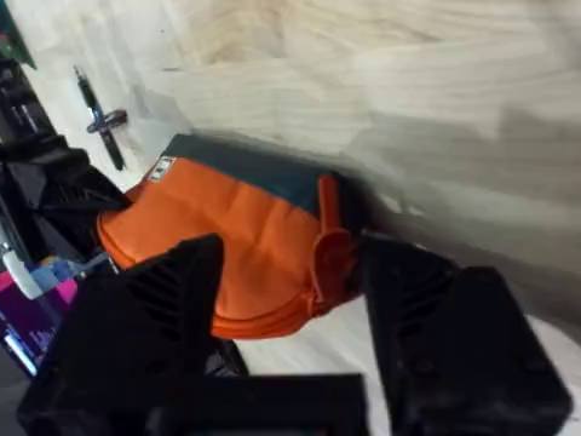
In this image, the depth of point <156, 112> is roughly 15.7 in.
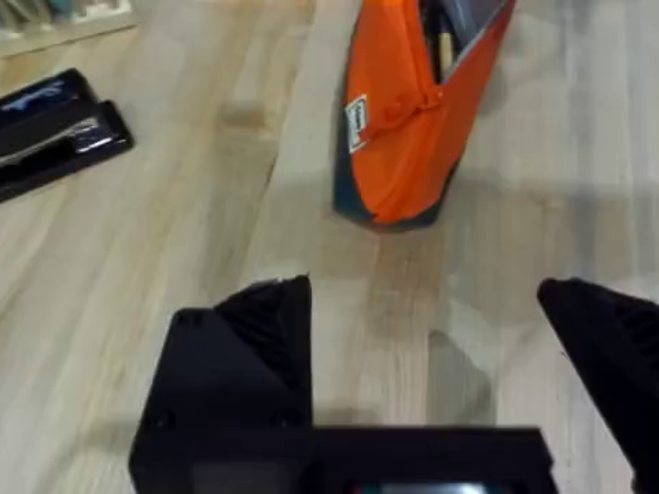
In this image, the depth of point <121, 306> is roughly 12.7 in.
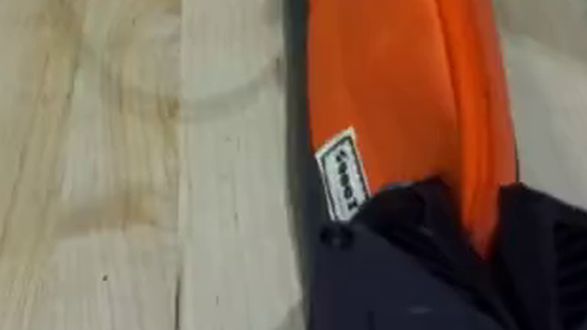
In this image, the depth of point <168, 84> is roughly 12.2 in.
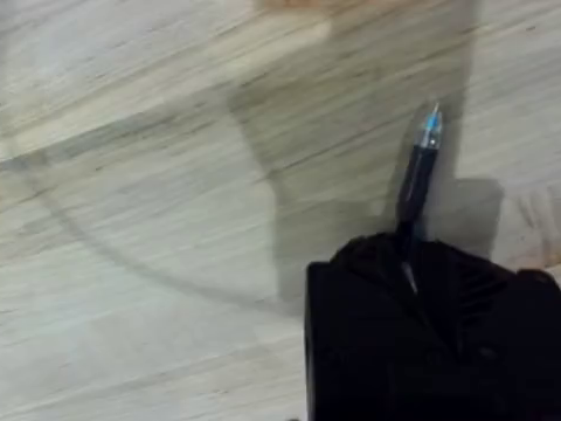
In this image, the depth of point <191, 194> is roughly 7.9 in.
